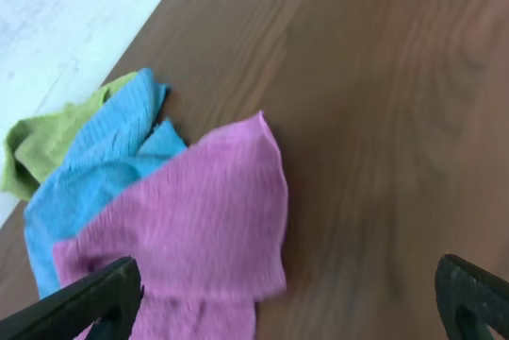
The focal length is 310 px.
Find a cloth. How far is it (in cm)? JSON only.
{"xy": [113, 156], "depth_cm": 30.3}
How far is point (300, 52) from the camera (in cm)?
30.2
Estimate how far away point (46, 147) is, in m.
0.39
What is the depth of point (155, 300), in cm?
21.2
